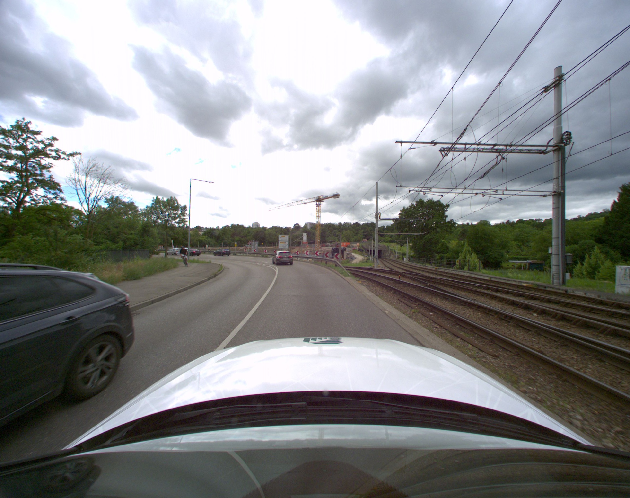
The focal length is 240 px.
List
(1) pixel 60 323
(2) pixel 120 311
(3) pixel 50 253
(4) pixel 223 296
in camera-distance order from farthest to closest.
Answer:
(3) pixel 50 253 > (4) pixel 223 296 > (2) pixel 120 311 > (1) pixel 60 323

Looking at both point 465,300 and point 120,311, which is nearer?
point 120,311

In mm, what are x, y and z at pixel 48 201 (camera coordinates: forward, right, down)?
(21561, -24757, -4192)

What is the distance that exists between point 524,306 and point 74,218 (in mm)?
30475

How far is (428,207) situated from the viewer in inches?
3055

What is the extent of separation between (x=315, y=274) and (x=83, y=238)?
12338 millimetres

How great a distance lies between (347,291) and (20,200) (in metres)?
27.3

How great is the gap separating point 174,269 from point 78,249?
29.3ft

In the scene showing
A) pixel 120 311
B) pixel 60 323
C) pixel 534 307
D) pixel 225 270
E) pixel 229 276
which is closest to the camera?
pixel 60 323

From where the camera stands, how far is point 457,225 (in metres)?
72.4

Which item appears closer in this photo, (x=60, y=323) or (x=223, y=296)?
(x=60, y=323)

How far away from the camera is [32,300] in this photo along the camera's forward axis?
10.6ft

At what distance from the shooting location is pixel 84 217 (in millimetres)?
20648

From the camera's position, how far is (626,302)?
8319mm

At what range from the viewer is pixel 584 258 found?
146ft

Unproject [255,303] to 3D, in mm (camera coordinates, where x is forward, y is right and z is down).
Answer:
(7342, -2007, 1708)

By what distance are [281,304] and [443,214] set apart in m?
80.0

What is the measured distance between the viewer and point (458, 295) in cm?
861

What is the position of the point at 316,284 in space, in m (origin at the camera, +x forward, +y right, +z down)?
(11.39, -0.16, 1.76)

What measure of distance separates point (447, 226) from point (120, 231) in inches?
2940

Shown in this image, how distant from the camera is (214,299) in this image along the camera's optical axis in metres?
8.13

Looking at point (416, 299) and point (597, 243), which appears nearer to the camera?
point (416, 299)

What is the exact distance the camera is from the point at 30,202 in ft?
68.0
